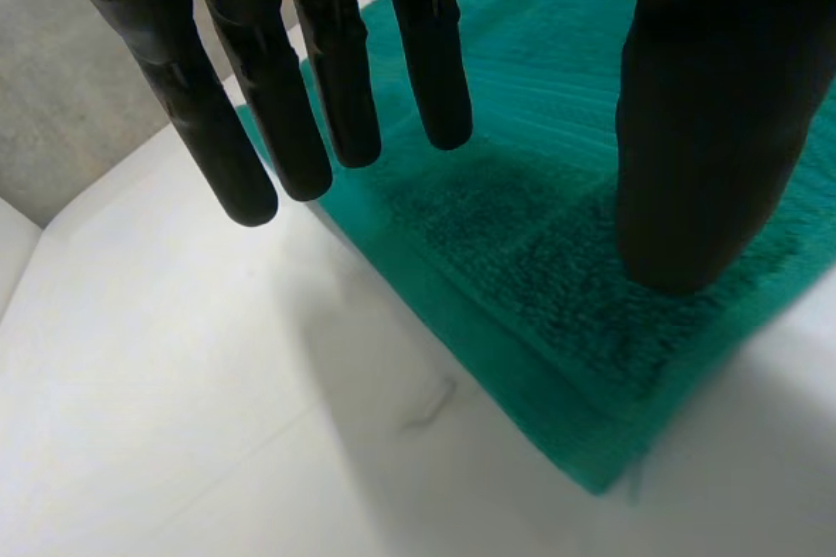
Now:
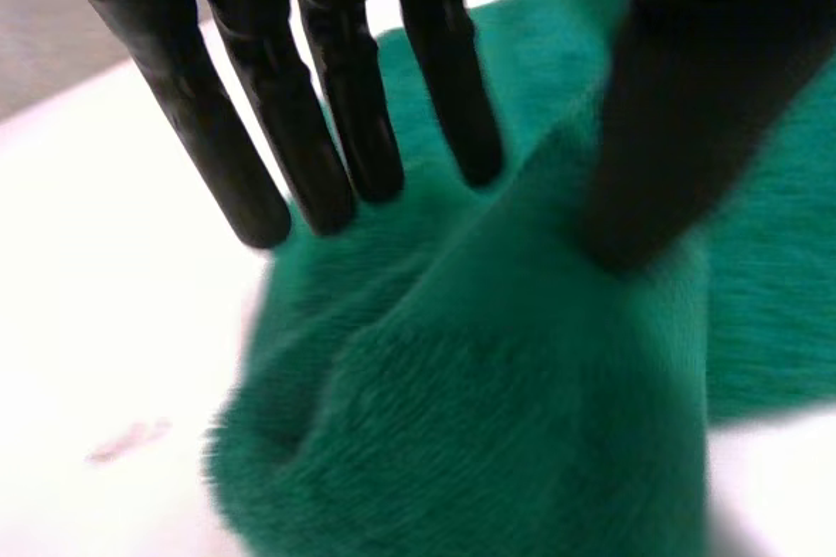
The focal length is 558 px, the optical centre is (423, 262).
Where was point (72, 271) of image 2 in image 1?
[258, 266]
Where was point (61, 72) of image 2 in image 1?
[148, 118]
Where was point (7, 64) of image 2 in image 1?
[99, 119]
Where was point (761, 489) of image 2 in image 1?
out of view
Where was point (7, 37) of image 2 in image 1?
[96, 93]
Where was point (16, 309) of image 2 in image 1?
[209, 315]
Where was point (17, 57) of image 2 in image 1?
[107, 111]
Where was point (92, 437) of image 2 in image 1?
[390, 408]
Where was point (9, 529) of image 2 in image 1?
[336, 523]
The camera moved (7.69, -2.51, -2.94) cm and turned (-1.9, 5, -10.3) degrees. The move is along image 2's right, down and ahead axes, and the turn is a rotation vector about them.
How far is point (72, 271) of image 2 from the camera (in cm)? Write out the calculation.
Same point in image 1: (258, 266)
Lens distortion: small
Without the rotation = (258, 266) rotated by (1.9, -5, 10.3) degrees = (207, 212)
Parallax in x = 207 - 72 = 135 px
Pixels from centre = 207 - 423 = -216 px
Depth = (focal length * move right - pixels from centre * move ahead) / parallax = (558 * 7.69 - (-216) * (-2.94)) / 135 = (4291.02 - 635.04) / 135 = 3655.98 / 135 = 27.1 cm
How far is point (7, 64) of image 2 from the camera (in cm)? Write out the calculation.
Same point in image 1: (99, 119)
Lens distortion: small
Without the rotation = (99, 119) rotated by (1.9, -5, 10.3) degrees = (62, 26)
Parallax in x = 62 - 7 = 55 px
Pixels from centre = 62 - 423 = -361 px
Depth = (focal length * move right - pixels from centre * move ahead) / parallax = (558 * 7.69 - (-361) * (-2.94)) / 55 = (4291.02 - 1061.34) / 55 = 3229.68 / 55 = 58.7 cm
